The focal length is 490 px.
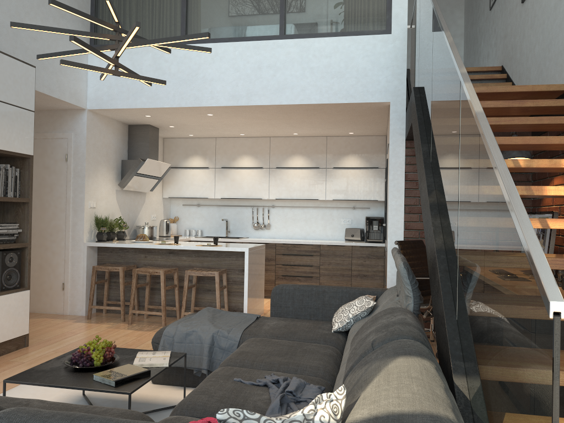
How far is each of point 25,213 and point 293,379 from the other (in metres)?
3.24

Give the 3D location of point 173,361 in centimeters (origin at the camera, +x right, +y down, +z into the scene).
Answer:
(-63, 87, 285)

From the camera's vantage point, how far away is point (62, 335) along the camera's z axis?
15.5ft

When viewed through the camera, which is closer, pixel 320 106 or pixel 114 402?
pixel 114 402

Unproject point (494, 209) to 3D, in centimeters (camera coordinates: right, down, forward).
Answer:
(57, -1, 130)

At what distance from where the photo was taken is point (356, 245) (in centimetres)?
687

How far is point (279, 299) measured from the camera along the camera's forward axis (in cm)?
389

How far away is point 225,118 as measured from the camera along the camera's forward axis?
19.9 feet

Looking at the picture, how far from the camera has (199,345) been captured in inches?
129

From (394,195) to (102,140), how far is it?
3580mm

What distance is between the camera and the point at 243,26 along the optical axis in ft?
17.7

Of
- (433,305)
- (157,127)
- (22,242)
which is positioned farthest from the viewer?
(157,127)

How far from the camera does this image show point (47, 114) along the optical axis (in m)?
5.79

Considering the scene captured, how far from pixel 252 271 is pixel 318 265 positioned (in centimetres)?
171

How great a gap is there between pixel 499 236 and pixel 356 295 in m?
2.59

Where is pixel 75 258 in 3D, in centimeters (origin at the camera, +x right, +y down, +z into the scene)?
(-241, 54, 569)

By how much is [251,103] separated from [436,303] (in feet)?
12.0

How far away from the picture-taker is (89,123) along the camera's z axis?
5.74 m

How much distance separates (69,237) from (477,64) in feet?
20.8

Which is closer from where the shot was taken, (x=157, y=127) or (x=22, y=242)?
(x=22, y=242)

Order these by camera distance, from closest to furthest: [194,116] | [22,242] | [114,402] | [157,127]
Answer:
1. [114,402]
2. [22,242]
3. [194,116]
4. [157,127]

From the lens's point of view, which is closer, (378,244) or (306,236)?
(378,244)

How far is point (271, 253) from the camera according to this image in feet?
23.3
